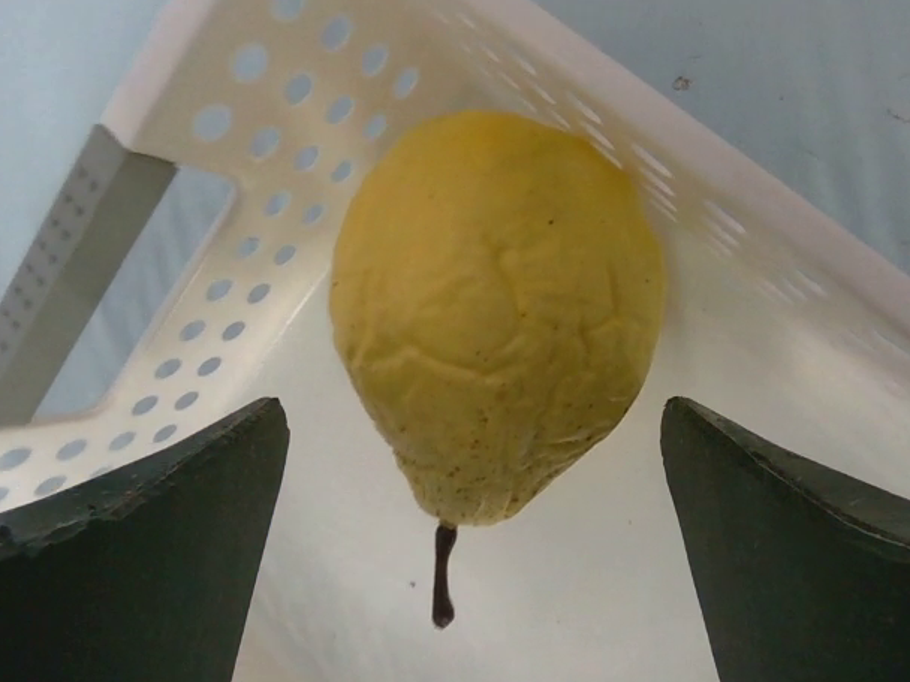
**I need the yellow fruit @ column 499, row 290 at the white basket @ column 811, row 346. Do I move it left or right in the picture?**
right

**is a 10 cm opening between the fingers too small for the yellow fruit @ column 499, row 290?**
no

